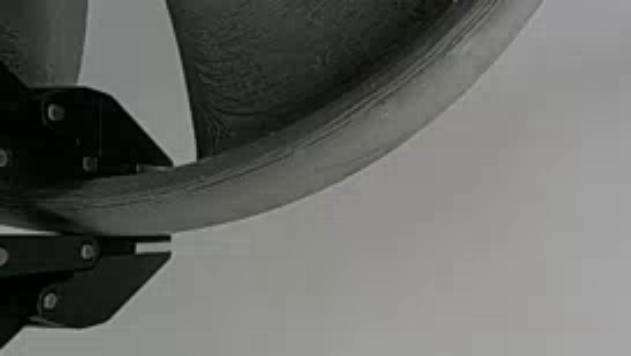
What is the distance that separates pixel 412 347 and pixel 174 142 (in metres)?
0.282

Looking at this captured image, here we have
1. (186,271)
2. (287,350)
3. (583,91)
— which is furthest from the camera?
(186,271)

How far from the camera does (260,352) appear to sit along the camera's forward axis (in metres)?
0.425

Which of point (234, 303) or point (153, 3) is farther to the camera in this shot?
point (153, 3)

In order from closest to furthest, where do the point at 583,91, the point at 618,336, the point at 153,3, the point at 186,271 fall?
the point at 618,336 < the point at 583,91 < the point at 186,271 < the point at 153,3

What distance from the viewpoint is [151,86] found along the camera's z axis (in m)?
0.497

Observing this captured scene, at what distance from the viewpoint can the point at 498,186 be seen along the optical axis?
0.379 meters

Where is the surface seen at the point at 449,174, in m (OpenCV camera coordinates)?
(0.108, -0.003, 0.393)

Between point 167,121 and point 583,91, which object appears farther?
point 167,121

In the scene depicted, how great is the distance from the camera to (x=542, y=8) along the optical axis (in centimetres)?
38.7

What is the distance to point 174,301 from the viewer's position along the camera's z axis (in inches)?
18.02

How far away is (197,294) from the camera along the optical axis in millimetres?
451

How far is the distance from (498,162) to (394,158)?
0.274ft

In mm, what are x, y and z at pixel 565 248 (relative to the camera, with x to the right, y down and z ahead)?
(189, 53, 357)

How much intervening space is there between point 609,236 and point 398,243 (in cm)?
16.0

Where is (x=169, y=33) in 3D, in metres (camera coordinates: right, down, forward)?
(-0.136, -0.136, 0.499)

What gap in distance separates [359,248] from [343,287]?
3.5 centimetres

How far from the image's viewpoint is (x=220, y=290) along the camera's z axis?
0.444 metres

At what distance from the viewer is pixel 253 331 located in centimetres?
42.9

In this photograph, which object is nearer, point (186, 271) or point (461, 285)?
point (461, 285)

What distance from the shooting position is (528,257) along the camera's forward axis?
0.365 meters

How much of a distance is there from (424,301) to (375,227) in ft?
0.234

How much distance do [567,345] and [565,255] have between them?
2.66 inches
